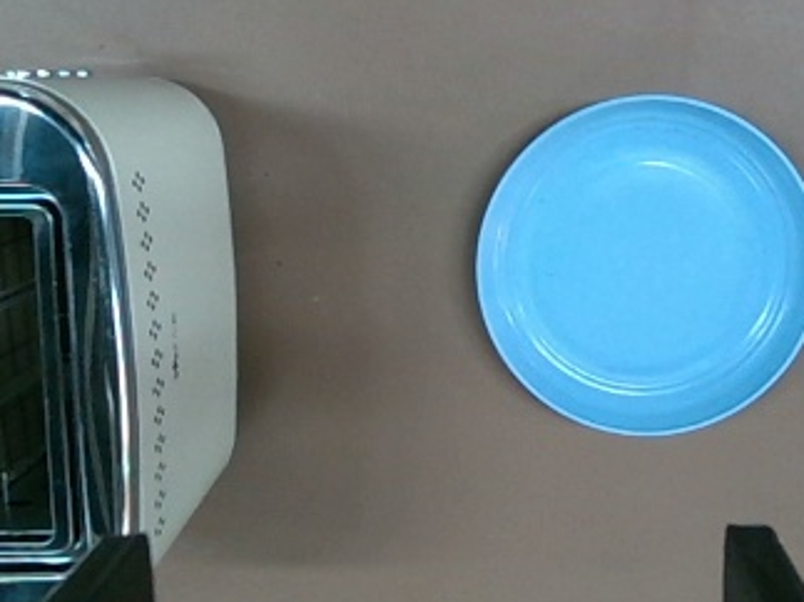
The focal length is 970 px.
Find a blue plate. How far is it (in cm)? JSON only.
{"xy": [650, 252], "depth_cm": 56.5}
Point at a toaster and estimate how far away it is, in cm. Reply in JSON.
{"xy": [53, 207], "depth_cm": 38.2}
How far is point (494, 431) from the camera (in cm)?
58.5
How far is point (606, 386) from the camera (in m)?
0.572
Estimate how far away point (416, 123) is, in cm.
56.2
